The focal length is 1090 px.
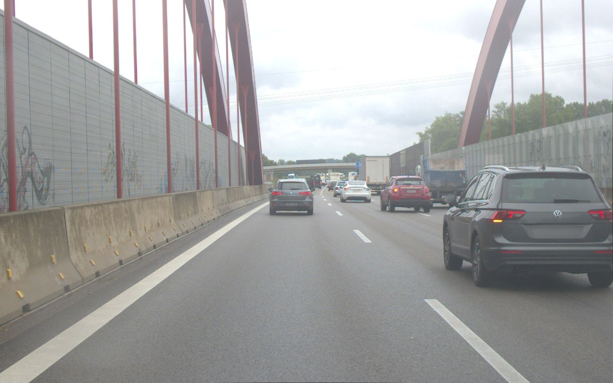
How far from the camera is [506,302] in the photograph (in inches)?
516

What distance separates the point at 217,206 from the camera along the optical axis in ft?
115

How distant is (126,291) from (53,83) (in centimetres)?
1142

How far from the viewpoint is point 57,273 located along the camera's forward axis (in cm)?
1280

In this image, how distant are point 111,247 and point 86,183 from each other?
38.2 feet

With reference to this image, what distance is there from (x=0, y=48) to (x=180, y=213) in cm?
656

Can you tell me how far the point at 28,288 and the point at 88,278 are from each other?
2599 millimetres

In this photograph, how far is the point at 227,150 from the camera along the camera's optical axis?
56920 millimetres

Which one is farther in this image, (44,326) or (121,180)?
(121,180)

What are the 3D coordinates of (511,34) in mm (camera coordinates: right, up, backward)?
(15092, 11073, -79605)

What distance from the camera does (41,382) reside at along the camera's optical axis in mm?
7980

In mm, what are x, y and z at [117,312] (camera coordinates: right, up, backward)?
(-2038, -1355, -11962)

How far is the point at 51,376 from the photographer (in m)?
8.23

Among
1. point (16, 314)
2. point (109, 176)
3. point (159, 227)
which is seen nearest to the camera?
point (16, 314)

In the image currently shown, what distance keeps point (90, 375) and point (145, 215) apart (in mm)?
11857

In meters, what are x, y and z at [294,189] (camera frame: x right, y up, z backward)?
(-0.38, -0.08, -40.92)

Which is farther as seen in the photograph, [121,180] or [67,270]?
[121,180]

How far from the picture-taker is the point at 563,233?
1261cm

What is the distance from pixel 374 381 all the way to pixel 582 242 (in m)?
5.57

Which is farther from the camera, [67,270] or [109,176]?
[109,176]

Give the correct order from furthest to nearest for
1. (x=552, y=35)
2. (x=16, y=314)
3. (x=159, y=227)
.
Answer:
(x=552, y=35) → (x=159, y=227) → (x=16, y=314)

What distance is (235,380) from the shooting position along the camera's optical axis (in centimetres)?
805

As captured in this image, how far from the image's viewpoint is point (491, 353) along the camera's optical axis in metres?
9.38
